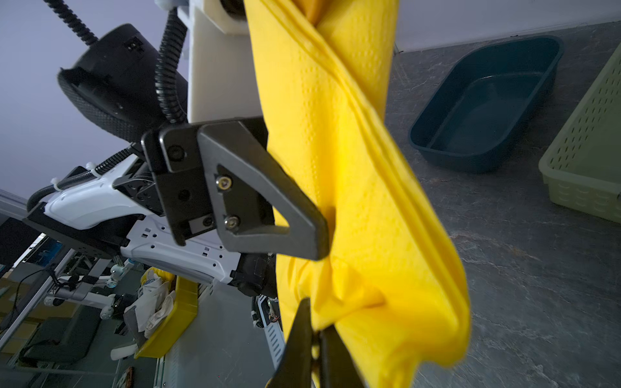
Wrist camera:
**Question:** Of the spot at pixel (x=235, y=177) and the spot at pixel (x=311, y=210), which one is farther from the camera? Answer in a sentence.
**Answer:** The spot at pixel (x=235, y=177), it's more distant.

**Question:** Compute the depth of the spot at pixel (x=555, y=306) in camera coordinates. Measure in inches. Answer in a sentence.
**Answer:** That's 9.9 in.

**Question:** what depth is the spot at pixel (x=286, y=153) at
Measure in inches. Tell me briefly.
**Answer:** Approximately 3.2 in.

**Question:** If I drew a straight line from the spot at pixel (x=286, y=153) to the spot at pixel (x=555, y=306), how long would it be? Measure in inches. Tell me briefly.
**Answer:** About 14.3 in apart.

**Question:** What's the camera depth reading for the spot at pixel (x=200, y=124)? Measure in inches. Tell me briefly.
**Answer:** Approximately 4.5 in.

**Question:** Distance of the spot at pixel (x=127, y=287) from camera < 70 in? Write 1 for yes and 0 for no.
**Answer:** 1

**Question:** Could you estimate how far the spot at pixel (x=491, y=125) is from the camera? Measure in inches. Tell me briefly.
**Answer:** Estimated at 16.0 in.

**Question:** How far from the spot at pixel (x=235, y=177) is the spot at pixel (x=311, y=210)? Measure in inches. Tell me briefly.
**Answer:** 2.2 in or so.

